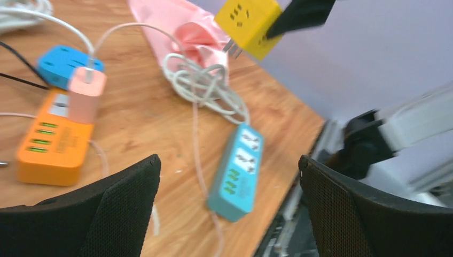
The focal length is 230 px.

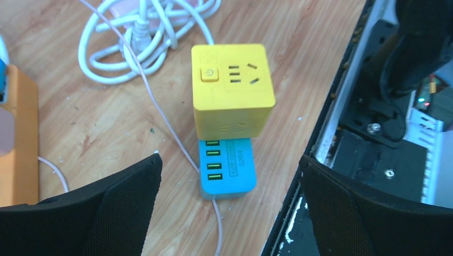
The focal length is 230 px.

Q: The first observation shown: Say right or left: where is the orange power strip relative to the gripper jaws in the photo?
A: Left
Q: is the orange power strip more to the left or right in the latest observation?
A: Left
